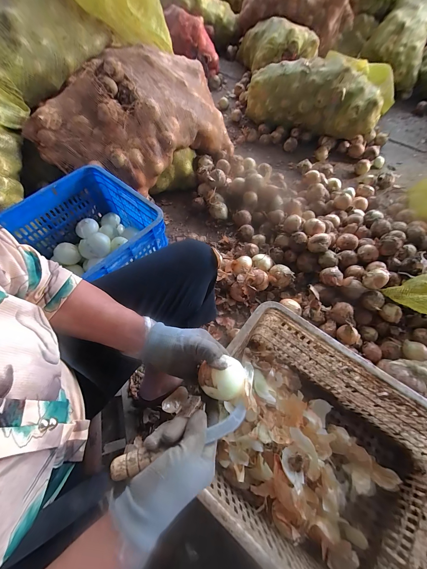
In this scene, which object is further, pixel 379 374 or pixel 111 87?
pixel 111 87

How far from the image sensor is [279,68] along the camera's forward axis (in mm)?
1294

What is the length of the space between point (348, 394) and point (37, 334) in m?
0.662

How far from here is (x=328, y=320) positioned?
760 millimetres

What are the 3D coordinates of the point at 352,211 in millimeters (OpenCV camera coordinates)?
(586, -306, 973)

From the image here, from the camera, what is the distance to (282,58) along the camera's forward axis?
1.566 meters

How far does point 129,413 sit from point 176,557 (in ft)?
1.069

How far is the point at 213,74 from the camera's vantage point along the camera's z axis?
1703 mm

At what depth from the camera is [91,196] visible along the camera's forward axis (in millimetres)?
828

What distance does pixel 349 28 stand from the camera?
1.796m

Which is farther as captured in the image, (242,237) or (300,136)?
(300,136)

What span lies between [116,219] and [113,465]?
32.33 inches

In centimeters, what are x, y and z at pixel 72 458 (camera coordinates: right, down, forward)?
(-18.9, 23.3, 31.0)

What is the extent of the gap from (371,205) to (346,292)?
60.3 cm

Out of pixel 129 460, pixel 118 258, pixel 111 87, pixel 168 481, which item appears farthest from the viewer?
pixel 111 87

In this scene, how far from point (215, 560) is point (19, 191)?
1.197 m

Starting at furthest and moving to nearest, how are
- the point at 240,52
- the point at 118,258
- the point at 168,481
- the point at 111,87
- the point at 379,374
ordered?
the point at 240,52, the point at 111,87, the point at 118,258, the point at 379,374, the point at 168,481

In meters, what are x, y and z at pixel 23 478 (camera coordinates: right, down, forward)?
(-0.181, 0.185, 0.220)

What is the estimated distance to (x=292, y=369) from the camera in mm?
706

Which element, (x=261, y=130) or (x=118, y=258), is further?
(x=261, y=130)

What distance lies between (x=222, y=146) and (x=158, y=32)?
1.790ft

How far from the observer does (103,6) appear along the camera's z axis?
89.8 cm

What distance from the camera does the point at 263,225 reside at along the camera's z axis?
0.959 metres
